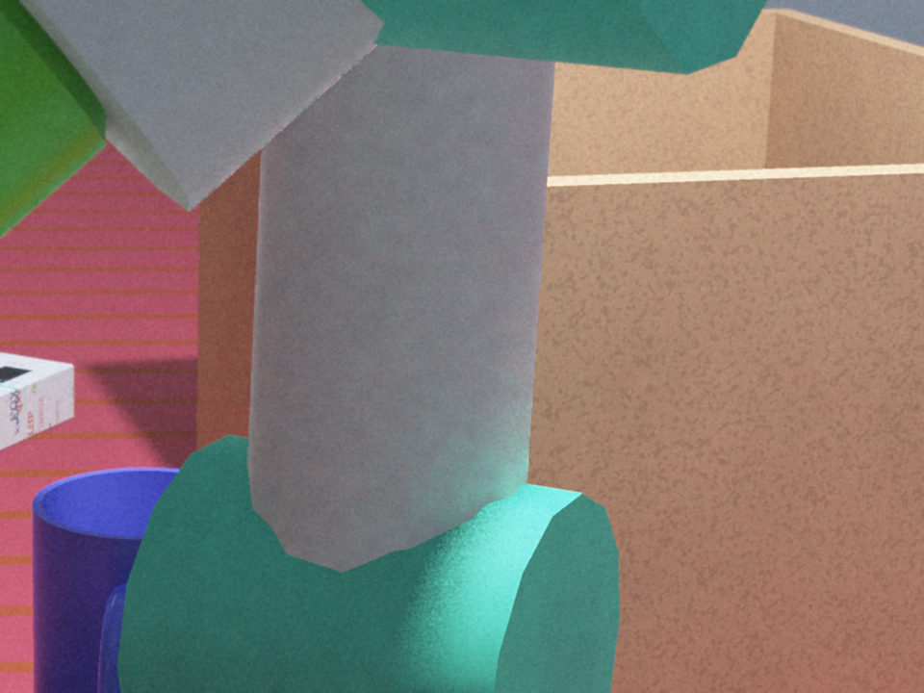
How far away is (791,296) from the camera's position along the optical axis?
81.5 centimetres

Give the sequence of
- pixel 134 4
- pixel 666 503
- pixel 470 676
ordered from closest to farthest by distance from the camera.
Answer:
pixel 134 4
pixel 470 676
pixel 666 503

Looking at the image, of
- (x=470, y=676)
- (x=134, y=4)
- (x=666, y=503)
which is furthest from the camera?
(x=666, y=503)

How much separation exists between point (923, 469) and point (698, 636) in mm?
97

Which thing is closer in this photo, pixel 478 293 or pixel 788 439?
pixel 478 293

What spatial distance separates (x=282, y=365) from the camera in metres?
0.663

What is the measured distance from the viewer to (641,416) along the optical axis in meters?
0.807

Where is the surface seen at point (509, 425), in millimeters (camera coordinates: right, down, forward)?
(13, 21, 670)

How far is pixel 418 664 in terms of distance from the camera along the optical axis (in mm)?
646

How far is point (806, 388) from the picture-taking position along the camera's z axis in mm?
826

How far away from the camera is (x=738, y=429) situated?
0.821 metres

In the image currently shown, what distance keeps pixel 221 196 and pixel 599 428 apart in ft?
1.182

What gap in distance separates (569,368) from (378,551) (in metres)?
0.153

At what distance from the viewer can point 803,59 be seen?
1.194 meters

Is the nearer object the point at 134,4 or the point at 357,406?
the point at 134,4

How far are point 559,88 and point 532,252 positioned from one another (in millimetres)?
530

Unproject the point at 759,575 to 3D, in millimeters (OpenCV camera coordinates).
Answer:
(101, 77, 838)

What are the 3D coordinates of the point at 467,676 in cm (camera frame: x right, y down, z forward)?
(0.1, 8.5, 64.1)

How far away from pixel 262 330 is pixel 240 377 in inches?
17.17

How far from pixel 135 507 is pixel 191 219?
89.8 cm

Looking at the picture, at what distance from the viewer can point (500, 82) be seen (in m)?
0.641

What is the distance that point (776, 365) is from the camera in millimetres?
820
